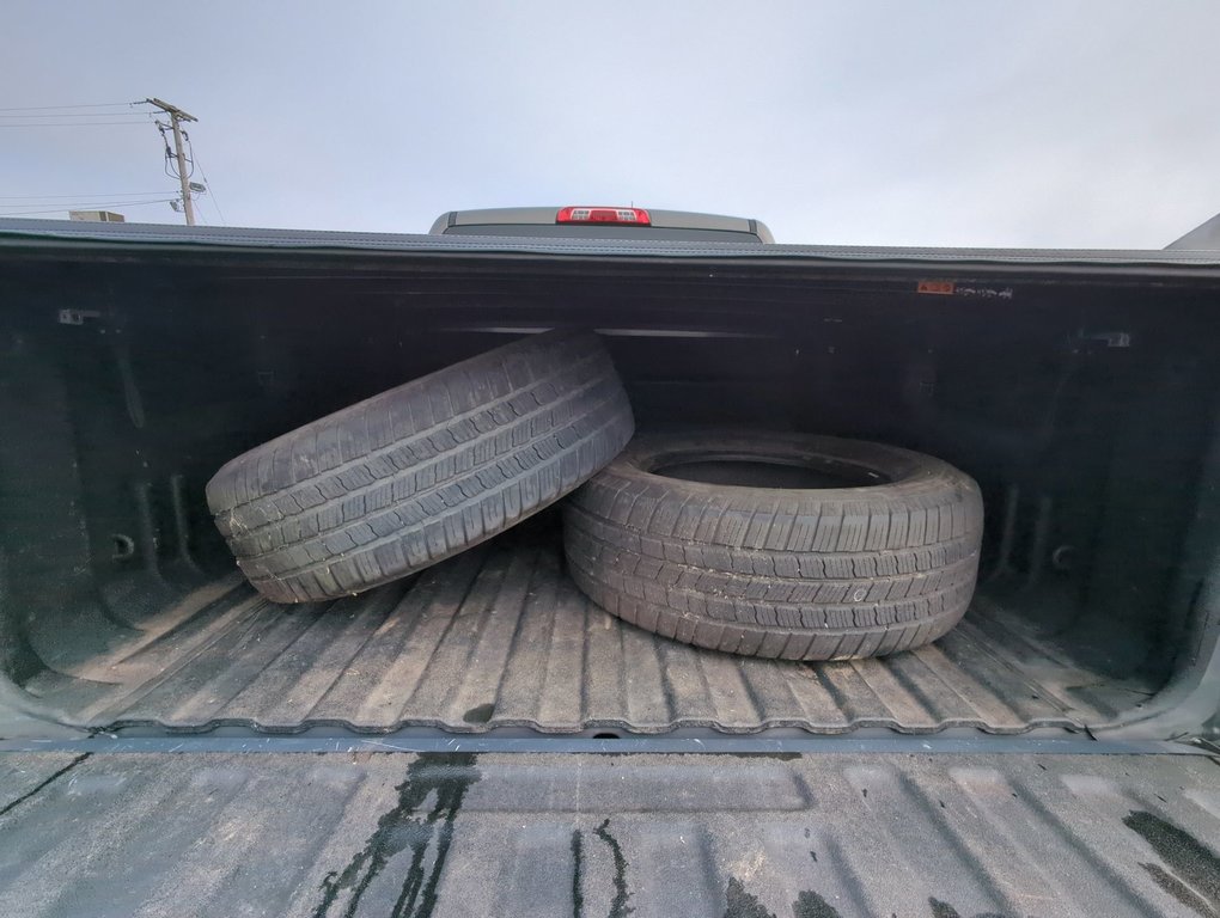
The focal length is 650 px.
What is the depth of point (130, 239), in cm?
138.8
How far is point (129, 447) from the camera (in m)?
1.924
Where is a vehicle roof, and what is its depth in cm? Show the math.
Location: (550, 220)
Edges: (438, 218), (770, 232)
Apparent size = √((770 − 438)² + (232 − 218)²) = 332 px
Physical size ≈ 139.0 cm
Depth = focal length × physical size ÷ apparent size = 650 × 139.0 ÷ 332 = 272.1 cm
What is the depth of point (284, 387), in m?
2.427
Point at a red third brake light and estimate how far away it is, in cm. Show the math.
Location: (604, 216)
Edges: (555, 215), (651, 219)
Apparent size = √((651 − 555)² + (219 − 215)²) = 96 px
Physical size ≈ 34.6 cm
Depth = focal length × physical size ÷ apparent size = 650 × 34.6 ÷ 96 = 234.3 cm
